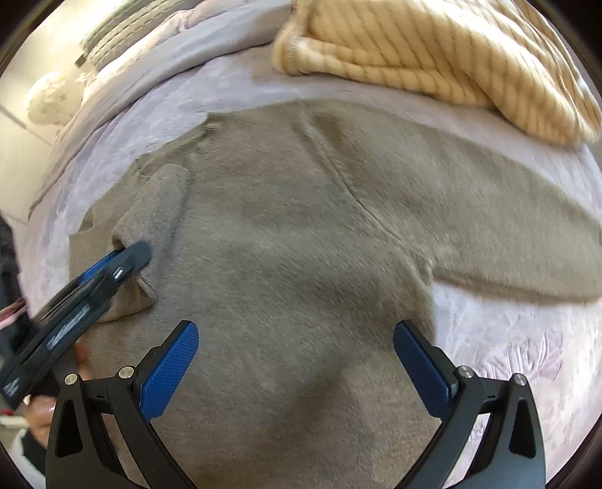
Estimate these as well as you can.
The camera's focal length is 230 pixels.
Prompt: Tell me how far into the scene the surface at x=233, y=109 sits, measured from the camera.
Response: approximately 0.225 meters

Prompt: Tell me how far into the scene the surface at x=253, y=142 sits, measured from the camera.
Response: approximately 0.181 meters

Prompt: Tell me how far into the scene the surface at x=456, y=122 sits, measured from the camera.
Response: approximately 0.158 meters

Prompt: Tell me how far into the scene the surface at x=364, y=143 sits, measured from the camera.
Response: approximately 0.156 meters

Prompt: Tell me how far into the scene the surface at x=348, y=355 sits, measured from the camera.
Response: approximately 0.122 meters

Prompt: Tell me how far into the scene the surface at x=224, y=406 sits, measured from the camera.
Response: approximately 0.126 meters

